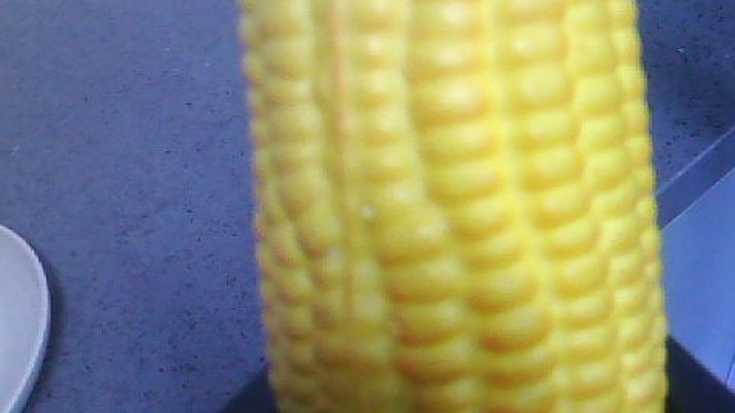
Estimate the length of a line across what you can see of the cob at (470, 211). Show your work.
Real size ≈ 4.7 cm
Edge pixels: (255, 227), (652, 199)
Size in the image = √((652 - 255)² + (227 - 199)²) = 398 px
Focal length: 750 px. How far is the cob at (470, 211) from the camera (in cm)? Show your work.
Depth = focal length · real size / size in the image = 750 · 4.7 / 398 = 8.9 cm
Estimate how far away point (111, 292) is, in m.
0.436
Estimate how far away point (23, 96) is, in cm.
56.8
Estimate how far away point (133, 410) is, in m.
0.389
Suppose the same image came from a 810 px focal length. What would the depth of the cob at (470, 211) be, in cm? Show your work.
Depth = focal length · real size / size in the image = 810 · 4.7 / 398 = 9.6 cm
